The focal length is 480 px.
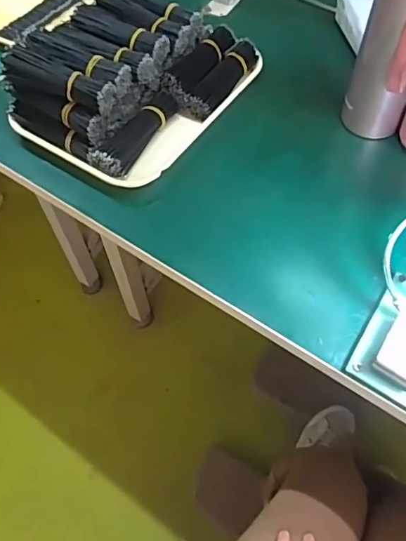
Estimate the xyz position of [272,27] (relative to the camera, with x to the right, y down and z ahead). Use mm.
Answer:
(108, -378, 701)

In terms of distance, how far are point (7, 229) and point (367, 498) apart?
1.14m

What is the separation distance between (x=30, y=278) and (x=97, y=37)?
87.8 centimetres

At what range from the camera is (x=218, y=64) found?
1.975 ft

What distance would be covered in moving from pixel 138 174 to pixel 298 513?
44.2cm

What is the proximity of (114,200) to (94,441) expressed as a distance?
0.80m

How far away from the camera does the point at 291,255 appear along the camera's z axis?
51.4cm

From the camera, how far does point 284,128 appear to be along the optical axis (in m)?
0.60

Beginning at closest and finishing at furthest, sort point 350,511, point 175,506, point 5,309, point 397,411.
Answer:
point 397,411, point 350,511, point 175,506, point 5,309

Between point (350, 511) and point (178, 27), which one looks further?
point (350, 511)

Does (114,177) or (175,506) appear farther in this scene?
(175,506)

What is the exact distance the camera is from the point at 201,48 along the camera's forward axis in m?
0.60

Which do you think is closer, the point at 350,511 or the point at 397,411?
the point at 397,411

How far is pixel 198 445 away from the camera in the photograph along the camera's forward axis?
115.3 centimetres

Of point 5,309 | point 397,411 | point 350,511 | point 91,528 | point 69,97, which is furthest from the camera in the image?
point 5,309

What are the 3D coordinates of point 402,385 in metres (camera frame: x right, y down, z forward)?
(0.172, 0.096, 0.424)

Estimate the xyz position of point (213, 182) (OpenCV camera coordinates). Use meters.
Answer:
(0.013, -0.107, 0.559)

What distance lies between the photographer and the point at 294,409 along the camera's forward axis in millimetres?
1119

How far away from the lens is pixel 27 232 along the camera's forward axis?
1362mm

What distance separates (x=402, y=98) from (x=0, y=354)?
1.10 metres

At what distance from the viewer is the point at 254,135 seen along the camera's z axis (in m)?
0.59

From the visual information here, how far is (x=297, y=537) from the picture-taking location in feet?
1.90

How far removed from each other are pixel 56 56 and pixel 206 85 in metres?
0.19
